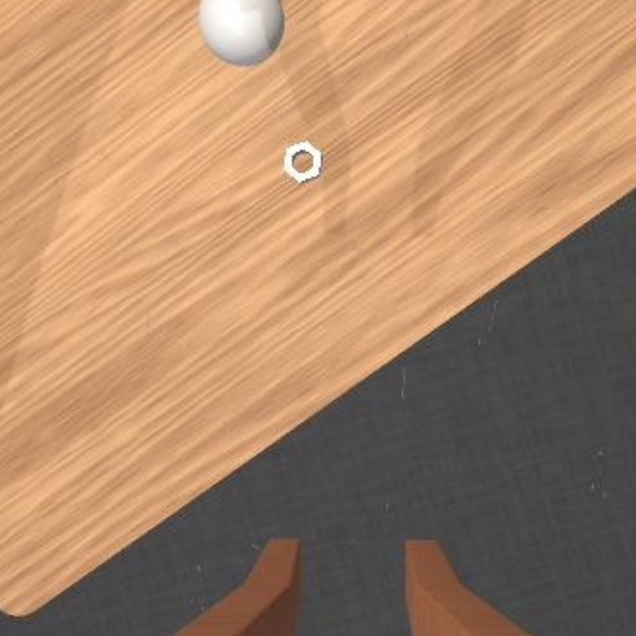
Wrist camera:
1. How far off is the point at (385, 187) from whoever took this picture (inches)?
9.5 inches
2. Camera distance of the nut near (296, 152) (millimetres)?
240 millimetres
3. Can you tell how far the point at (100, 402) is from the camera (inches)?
10.1 inches
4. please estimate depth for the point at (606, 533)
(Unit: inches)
9.6 inches
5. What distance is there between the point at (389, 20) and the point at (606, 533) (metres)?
0.209 metres
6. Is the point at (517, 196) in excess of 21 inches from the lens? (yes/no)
no
